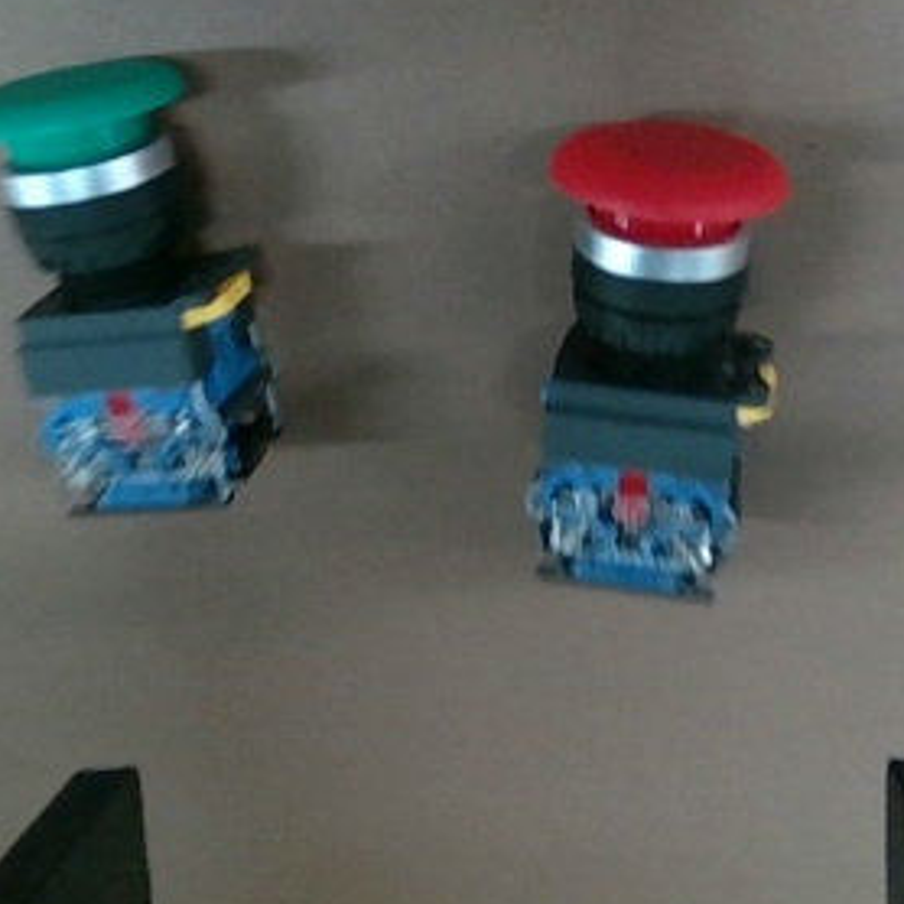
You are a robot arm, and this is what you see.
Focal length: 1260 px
real length of the red cap near (661, 183)? (Unit: inches) Leave out the unit.
1.5
Please tell me the depth of the green-capped button near (66, 118) as seen from the camera. (Unit: inches) Leave out the unit.
8.2
What's the distance from my viewpoint to the red cap near (661, 183)? (Unit: inches) Leave out the unit.
7.9
